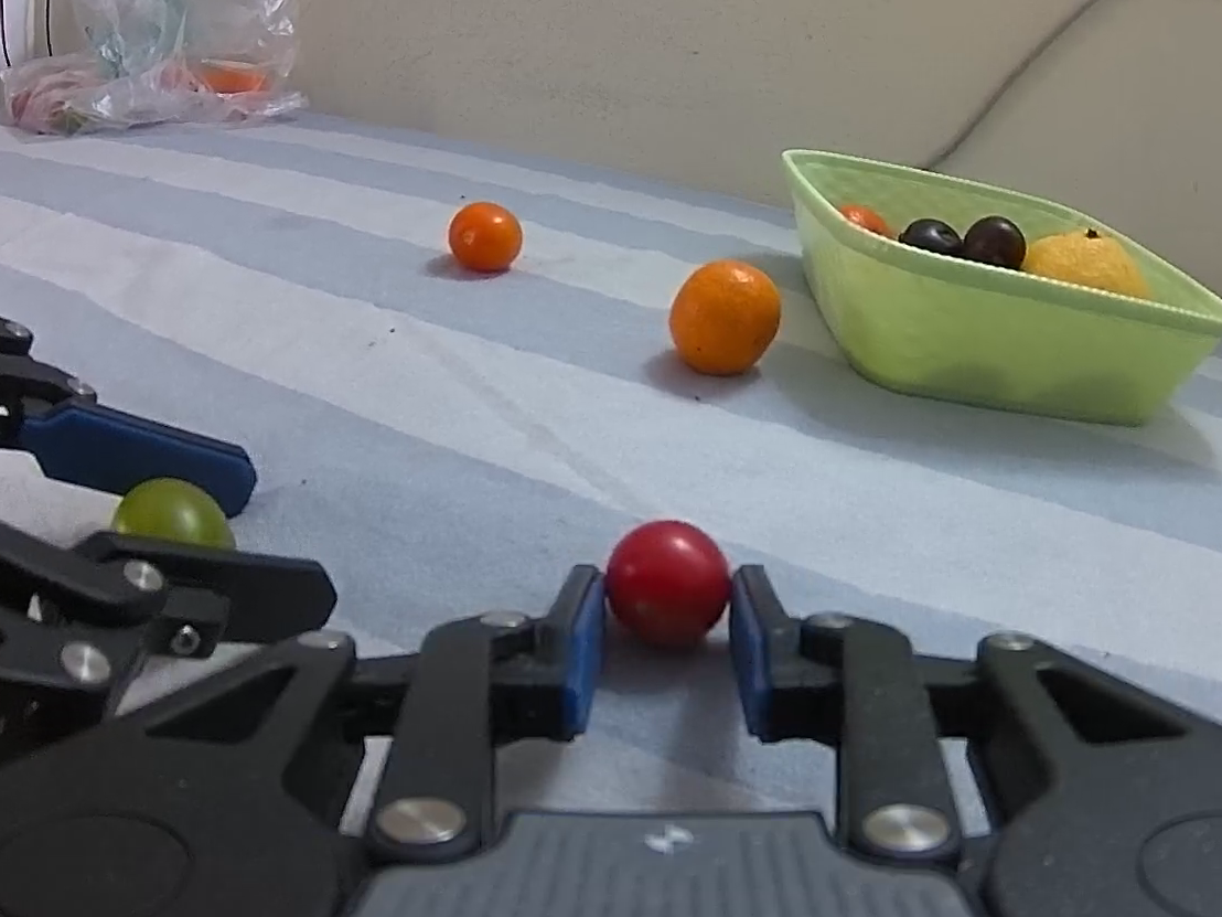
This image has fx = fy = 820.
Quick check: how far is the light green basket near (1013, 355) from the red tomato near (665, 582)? 16.8 cm
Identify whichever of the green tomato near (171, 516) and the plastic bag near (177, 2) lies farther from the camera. The plastic bag
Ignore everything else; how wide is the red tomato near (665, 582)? 2.3 cm
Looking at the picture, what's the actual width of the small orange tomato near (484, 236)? 3.0 cm
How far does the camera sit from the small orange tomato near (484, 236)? 30.9 cm
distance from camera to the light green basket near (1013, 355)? 25.6 cm
